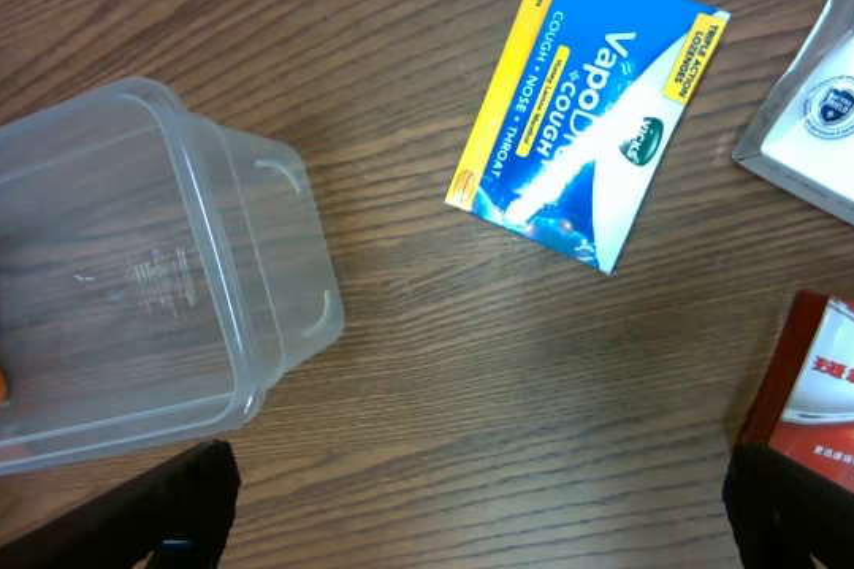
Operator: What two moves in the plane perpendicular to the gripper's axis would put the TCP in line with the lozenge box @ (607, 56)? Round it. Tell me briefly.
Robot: Go 2 in right and 3 in up.
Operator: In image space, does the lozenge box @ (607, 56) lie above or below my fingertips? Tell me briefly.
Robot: The lozenge box @ (607, 56) appears above the fingertips in the photo.
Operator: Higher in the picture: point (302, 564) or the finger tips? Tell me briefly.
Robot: The finger tips are higher in the picture.
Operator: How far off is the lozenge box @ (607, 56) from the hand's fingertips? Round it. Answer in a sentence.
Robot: The Euclidean distance from the gripper fingertips to the lozenge box @ (607, 56) is 7 in.
